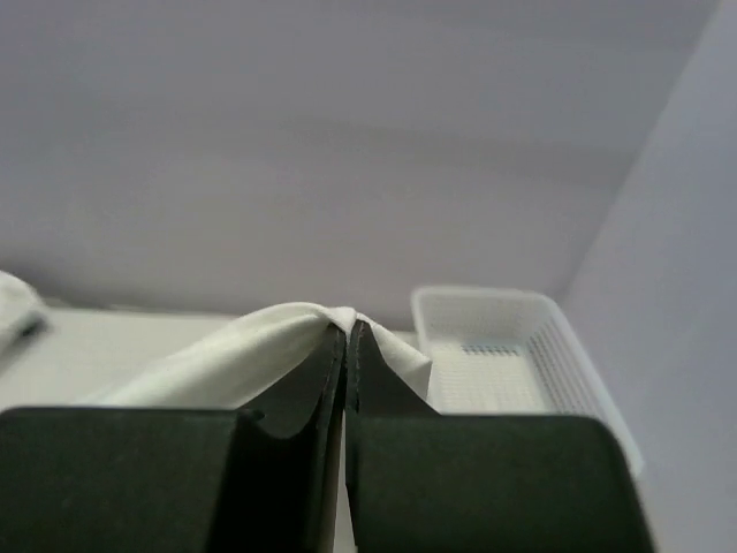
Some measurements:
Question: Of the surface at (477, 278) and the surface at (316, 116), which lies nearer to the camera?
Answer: The surface at (316, 116)

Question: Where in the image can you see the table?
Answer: (69, 346)

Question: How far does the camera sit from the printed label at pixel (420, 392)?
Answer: No printed label in view

